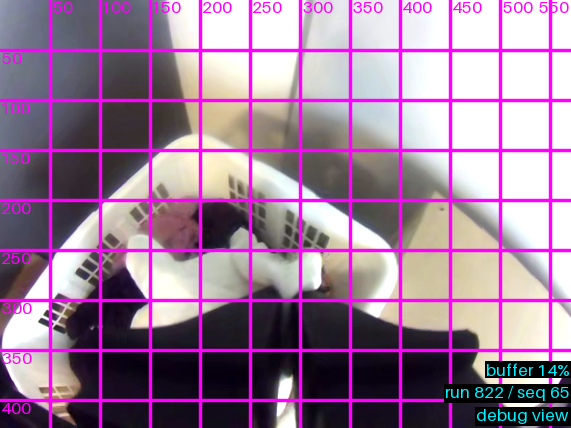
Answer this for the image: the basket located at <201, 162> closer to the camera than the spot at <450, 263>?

No

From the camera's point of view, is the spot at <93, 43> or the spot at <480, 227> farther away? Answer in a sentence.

It would be the spot at <93, 43>.

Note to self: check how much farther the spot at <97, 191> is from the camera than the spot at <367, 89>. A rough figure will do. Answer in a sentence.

Depth difference is 40 centimeters.

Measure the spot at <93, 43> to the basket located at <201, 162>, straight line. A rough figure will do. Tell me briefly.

Best guess: 62 centimeters.

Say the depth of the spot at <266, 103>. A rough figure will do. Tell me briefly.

About 74 centimeters from the camera.

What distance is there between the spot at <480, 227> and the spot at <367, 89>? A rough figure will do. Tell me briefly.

Best guess: 35 centimeters.

